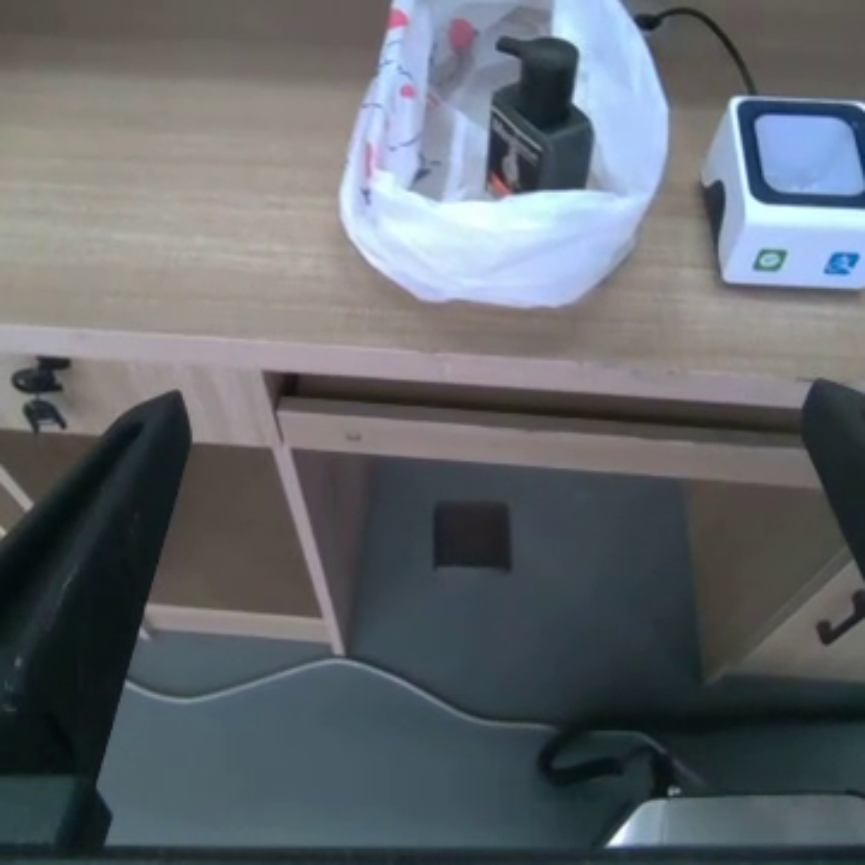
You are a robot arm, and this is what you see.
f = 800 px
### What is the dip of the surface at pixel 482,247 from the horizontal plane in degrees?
87

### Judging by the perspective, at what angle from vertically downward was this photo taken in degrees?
34

